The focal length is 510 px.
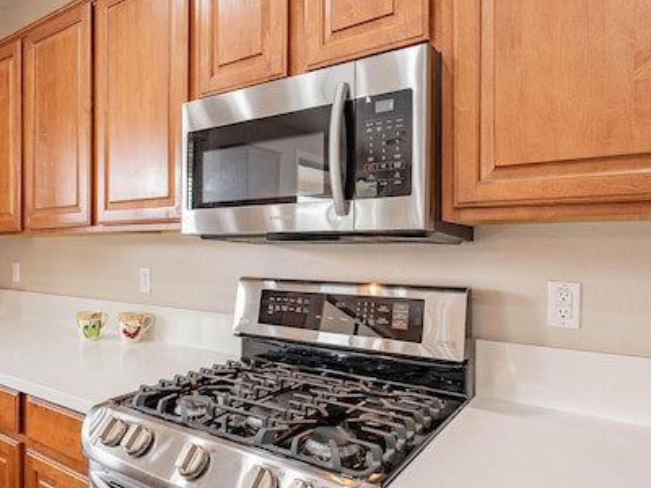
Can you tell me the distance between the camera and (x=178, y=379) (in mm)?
1423

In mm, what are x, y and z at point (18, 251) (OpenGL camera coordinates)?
(-1767, -42, -2743)

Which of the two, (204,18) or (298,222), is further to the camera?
(204,18)

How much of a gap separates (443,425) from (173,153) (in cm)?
113

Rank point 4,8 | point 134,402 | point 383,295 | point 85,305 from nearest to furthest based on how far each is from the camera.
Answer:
point 134,402 → point 383,295 → point 85,305 → point 4,8

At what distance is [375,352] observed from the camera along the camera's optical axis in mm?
1462

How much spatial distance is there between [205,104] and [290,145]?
0.34m

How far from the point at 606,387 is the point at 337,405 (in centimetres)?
64

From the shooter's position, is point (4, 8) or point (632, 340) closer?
point (632, 340)

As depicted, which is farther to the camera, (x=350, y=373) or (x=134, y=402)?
(x=350, y=373)

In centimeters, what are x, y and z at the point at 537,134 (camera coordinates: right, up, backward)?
(42, 22, -108)

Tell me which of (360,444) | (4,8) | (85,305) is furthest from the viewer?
(4,8)

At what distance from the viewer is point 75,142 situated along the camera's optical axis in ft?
6.22

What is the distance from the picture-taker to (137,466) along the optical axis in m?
1.09

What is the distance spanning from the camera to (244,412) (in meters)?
1.16

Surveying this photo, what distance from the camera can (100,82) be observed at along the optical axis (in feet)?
6.00

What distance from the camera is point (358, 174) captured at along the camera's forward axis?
4.04 feet

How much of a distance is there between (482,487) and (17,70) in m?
2.35

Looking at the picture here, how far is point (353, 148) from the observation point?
48.8 inches

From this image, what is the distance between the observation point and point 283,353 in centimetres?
163

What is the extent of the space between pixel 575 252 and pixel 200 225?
101cm

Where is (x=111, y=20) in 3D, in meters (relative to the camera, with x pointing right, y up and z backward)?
(-0.79, 0.82, -1.79)

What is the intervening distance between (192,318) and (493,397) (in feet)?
3.71
